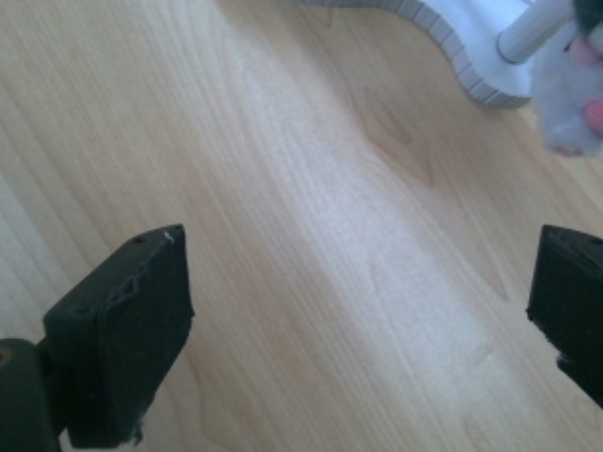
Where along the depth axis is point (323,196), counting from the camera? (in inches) ~8.6 in.
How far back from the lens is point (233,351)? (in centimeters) ~20.7 cm.
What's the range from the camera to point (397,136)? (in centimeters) ~22.6 cm.
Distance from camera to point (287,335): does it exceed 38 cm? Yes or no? No.
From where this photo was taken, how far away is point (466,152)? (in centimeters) ~22.9 cm.
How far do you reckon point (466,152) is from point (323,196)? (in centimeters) ~8.3 cm.
